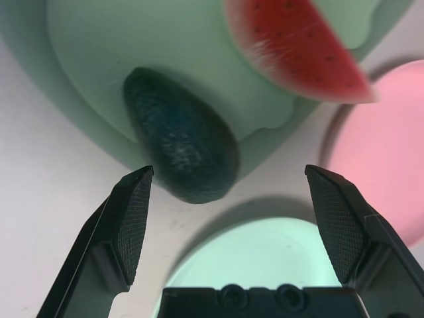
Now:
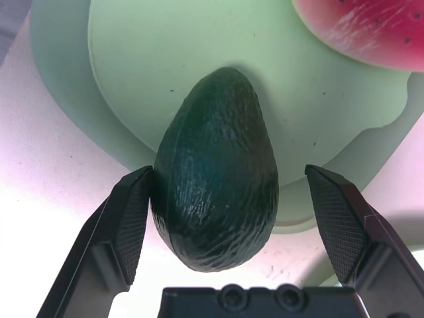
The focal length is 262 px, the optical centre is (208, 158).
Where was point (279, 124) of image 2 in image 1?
hidden
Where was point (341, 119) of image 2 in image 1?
[247, 116]
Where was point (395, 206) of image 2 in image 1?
[271, 187]
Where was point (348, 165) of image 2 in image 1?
[245, 152]
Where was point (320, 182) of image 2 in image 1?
on the gripper
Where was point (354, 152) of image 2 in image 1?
[251, 143]
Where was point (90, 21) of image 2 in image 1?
out of view
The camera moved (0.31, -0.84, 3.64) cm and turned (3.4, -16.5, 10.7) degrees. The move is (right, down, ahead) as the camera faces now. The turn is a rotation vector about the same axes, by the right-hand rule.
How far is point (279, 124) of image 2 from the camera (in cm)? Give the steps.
Match in image 1: hidden, so can't triangulate
Depth ~ 15.2 cm
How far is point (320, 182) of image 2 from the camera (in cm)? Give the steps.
Match in image 1: it moves with the camera, so can't triangulate
Depth ~ 11.2 cm
